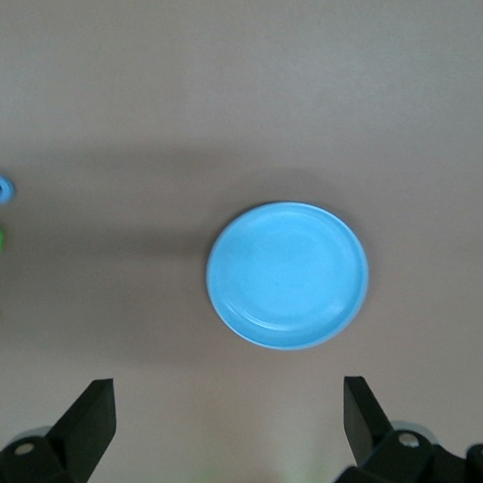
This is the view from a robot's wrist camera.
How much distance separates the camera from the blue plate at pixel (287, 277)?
Around 506 millimeters
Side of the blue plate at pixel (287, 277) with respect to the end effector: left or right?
Right
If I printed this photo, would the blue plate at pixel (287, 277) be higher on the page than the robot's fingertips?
Yes
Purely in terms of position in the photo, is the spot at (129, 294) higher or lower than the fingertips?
Higher
